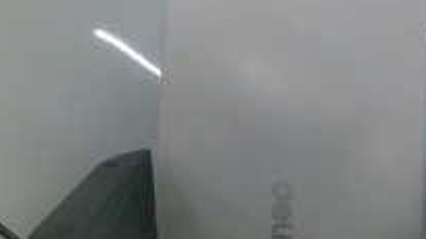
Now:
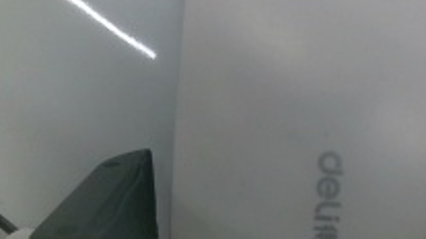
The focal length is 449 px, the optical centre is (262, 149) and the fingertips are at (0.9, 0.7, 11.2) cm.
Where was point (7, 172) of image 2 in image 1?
[9, 186]
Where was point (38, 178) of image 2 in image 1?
[36, 191]
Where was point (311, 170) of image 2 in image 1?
[267, 196]
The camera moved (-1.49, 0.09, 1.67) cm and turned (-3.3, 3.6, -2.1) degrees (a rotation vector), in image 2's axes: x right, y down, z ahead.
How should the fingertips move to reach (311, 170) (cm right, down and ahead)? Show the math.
Same point in image 1: (267, 196)
Lens distortion: small
Corrected for the turn = (267, 196) rotated by (3.3, -3.6, 2.1) degrees = (238, 170)
Parallax in x = 238 - 311 = -73 px
Pixels from centre = 238 - 262 = -24 px
Depth = (focal length × move right - pixels from centre × move ahead) / parallax = (449 × (-1.49) - (-24) × 1.67) / (-73) = (-669.01 - (-40.08)) / (-73) = -628.93 / (-73) = 8.6 cm
Right of the camera = (x - centre x) × depth / focal length = (311 - 262) × 8.6 / 449 = 0.9 cm
Down from the camera = (y - centre y) × depth / focal length = (170 - 149) × 8.6 / 449 = 0.4 cm
Offset = (right, down, depth) - fingertips = (0.9, 0.4, 8.6) - (0.9, 0.7, 11.2) = (0.0, -0.3, -2.6) cm
Is that point where the fingertips would close? maybe
